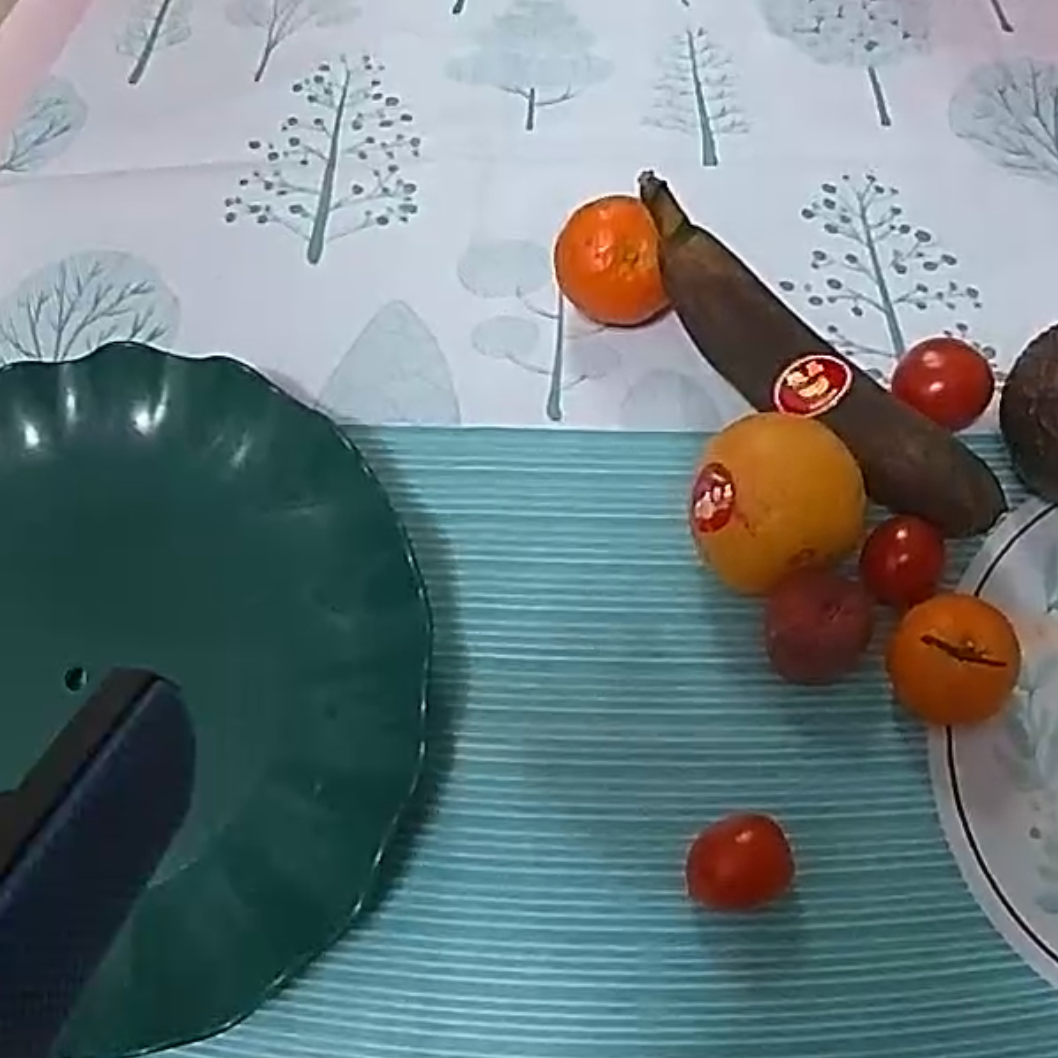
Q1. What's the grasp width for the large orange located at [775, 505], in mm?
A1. Something like 53 millimetres.

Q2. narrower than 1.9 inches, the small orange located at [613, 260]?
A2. yes

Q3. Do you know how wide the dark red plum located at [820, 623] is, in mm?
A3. 33 millimetres

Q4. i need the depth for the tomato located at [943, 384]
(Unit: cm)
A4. The camera is 35.8 centimetres from the tomato located at [943, 384].

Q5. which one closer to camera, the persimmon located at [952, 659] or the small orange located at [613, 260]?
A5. The persimmon is in front.

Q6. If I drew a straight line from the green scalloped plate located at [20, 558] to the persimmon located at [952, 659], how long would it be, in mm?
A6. I'd say 303 millimetres.

